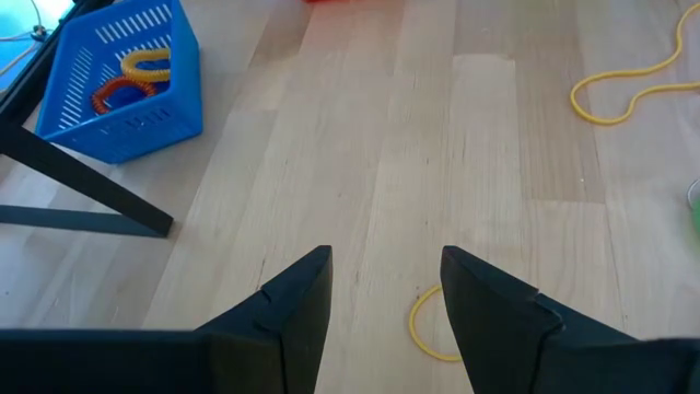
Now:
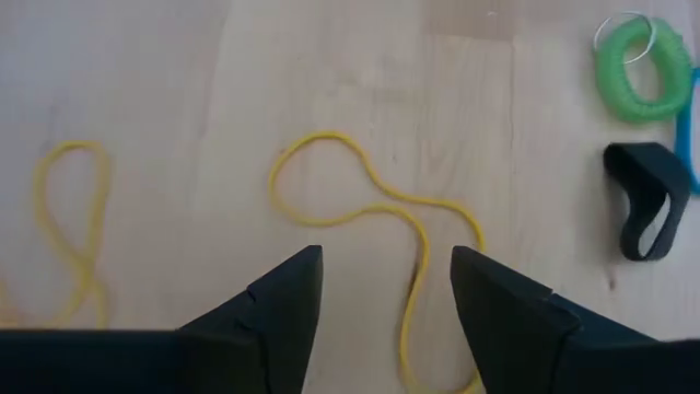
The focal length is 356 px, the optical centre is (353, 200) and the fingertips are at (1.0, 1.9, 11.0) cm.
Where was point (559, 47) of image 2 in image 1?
[651, 203]
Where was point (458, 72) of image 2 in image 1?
[559, 229]
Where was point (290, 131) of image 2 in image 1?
[423, 281]
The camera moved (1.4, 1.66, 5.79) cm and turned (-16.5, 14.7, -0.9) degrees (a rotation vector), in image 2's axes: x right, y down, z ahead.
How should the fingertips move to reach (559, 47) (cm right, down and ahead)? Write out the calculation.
Same point in image 1: (651, 203)
Lens distortion: small
Without the rotation = (651, 203) rotated by (16.5, -14.7, 0.9) degrees = (528, 109)
Parallax in y = 109 − 47 = 62 px
Pixels from centre = 109 − 200 = -91 px
Depth = (focal length × move down − pixels from centre × move ahead) / parallax = (356 × 1.66 − (-91) × 5.79) / 62 = (590.96 − (-526.89)) / 62 = 1117.85 / 62 = 18.0 cm
Right of the camera ≈ 10.5 cm
Down from the camera ≈ -7.9 cm
Offset = (right, down, depth) − fingertips = (10.5, -7.9, 18.0) − (1.0, 1.9, 11.0) = (9.5, -9.8, 7.0) cm
Between the fingers? no
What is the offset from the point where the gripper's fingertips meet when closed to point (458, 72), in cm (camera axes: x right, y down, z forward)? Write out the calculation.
Same point in image 1: (559, 229)
Lens distortion: small
Without the rotation = (559, 229) rotated by (16.5, -14.7, 0.9) degrees = (453, 129)
Parallax in y = 129 − 72 = 57 px
Pixels from centre = 129 − 200 = -71 px
Depth = (focal length × move down − pixels from centre × move ahead) / parallax = (356 × 1.66 − (-71) × 5.79) / 57 = (590.96 − (-411.09)) / 57 = 1002.05 / 57 = 17.6 cm
Right of the camera = (x − centre x) × depth / focal length = (458 − 353) × 17.6 / 356 = 5.2 cm
Down from the camera = (y − centre y) × depth / focal length = (72 − 200) × 17.6 / 356 = -6.3 cm
Offset = (right, down, depth) − fingertips = (5.2, -6.3, 17.6) − (1.0, 1.9, 11.0) = (4.2, -8.2, 6.6) cm
Between the fingers? no
